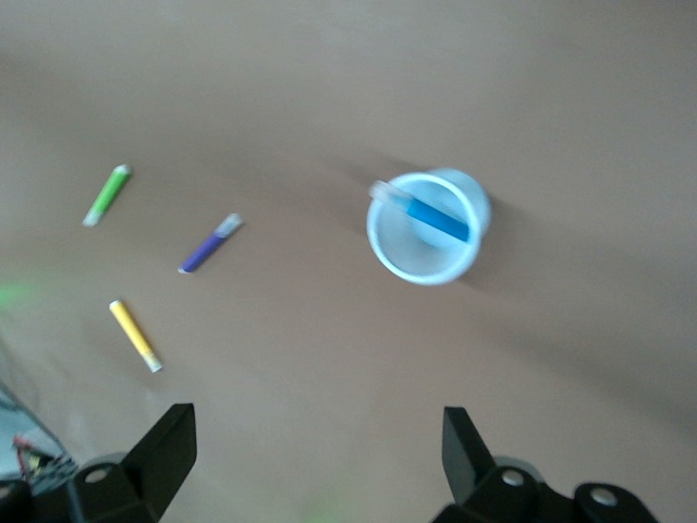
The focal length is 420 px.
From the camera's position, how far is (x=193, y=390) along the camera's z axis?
2.188ft

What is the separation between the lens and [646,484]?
0.414m

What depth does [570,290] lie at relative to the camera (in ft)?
1.285

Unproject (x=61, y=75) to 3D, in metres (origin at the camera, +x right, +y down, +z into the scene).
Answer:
(-0.408, -0.264, 0.588)

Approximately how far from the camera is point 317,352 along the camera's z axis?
1.768 feet

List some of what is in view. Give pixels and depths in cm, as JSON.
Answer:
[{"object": "marker", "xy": [438, 218], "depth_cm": 36.4}, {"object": "cup", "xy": [426, 252], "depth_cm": 41.4}]

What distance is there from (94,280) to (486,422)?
0.635 m

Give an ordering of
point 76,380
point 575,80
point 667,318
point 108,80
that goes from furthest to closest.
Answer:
point 76,380
point 108,80
point 667,318
point 575,80

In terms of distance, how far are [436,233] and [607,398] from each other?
230 mm

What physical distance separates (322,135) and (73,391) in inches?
29.41

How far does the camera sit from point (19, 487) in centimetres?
10.6

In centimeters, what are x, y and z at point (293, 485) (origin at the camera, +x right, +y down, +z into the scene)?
(-8.7, 33.5, 63.2)

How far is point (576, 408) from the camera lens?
1.382 ft

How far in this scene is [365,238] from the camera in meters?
0.465

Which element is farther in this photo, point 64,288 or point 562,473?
point 64,288

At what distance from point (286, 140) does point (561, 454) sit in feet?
1.478

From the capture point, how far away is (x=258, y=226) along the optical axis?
20.47 inches

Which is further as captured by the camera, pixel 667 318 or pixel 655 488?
pixel 655 488
